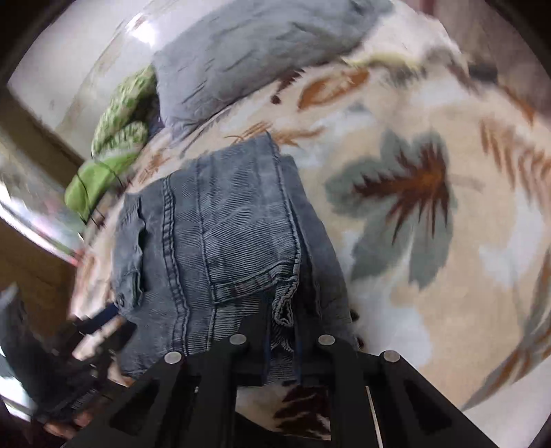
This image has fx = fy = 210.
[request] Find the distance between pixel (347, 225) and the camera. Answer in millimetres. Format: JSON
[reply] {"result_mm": 151}
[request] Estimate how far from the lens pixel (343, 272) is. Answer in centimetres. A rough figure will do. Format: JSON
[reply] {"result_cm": 14}
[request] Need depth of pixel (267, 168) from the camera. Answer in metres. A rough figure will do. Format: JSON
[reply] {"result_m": 0.15}
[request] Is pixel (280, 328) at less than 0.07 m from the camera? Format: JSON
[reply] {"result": false}
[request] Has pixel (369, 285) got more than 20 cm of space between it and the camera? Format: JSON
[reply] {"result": false}
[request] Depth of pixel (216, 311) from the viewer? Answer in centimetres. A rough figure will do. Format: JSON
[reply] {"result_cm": 12}
